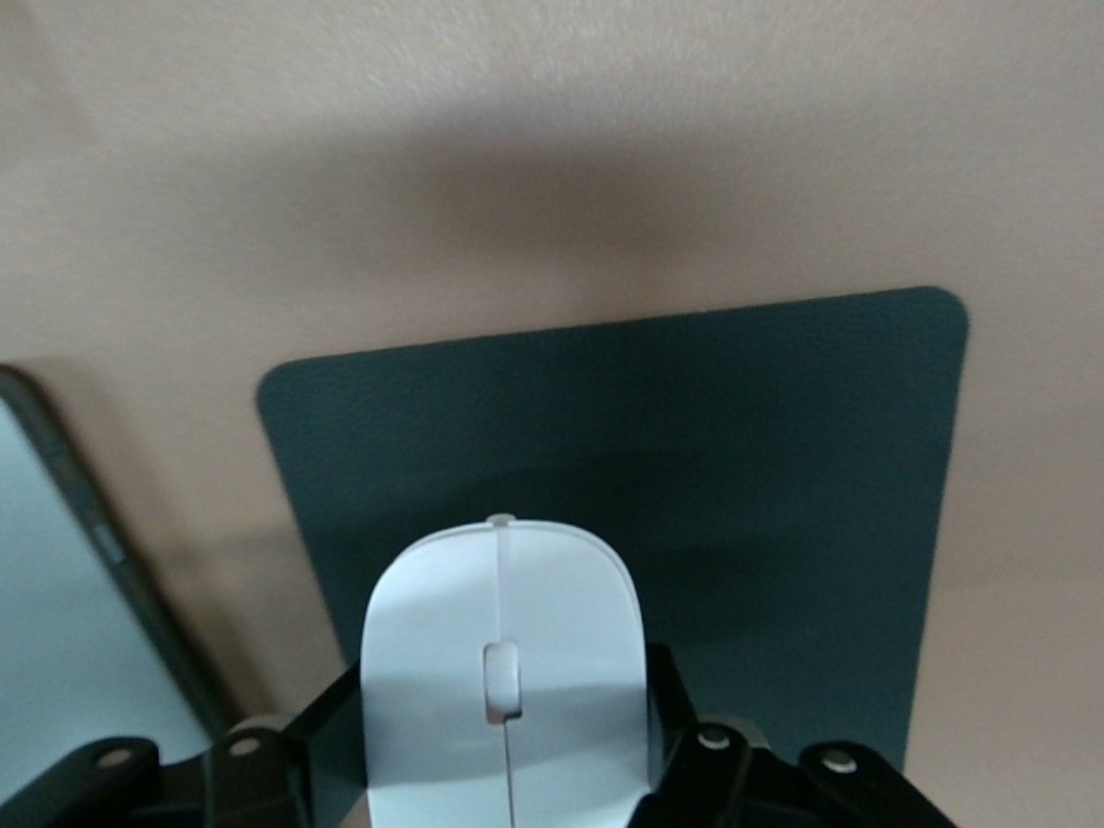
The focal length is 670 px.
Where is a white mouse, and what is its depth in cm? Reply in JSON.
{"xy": [504, 680], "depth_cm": 13.0}
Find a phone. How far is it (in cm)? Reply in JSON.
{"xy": [97, 659], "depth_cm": 17.3}
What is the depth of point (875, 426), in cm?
16.1
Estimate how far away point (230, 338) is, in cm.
14.9
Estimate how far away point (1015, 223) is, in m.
0.143
